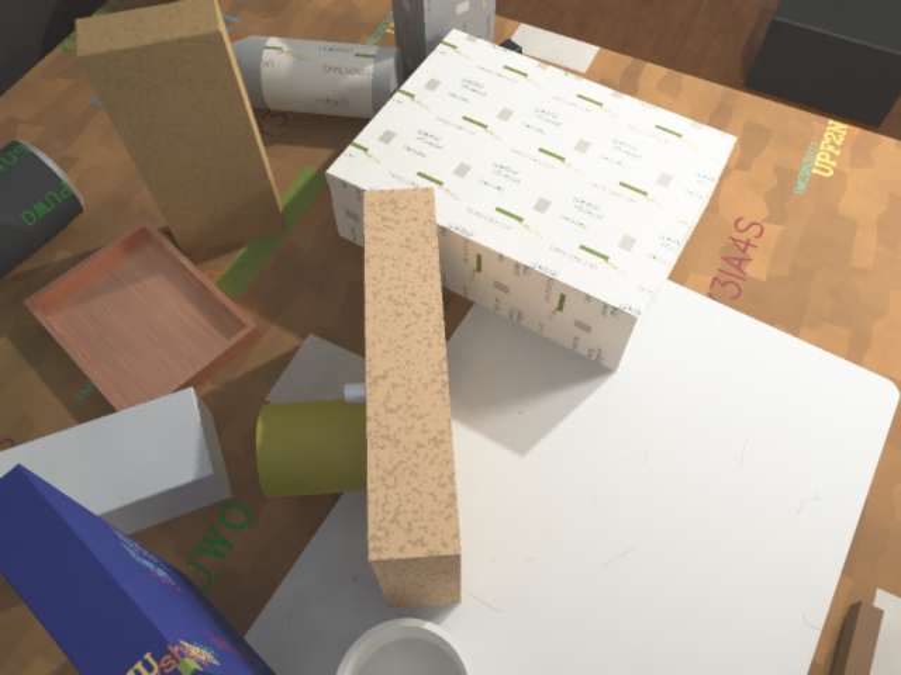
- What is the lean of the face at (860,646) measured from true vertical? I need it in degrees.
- 90 deg
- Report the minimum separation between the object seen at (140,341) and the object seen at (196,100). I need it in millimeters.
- 4 millimeters
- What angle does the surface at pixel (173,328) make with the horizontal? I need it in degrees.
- 0 deg
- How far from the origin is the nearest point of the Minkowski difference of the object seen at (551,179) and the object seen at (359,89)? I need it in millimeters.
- 22 millimeters
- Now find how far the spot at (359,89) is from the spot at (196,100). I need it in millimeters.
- 168 millimeters
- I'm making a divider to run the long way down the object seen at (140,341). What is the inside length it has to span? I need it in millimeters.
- 124 millimeters
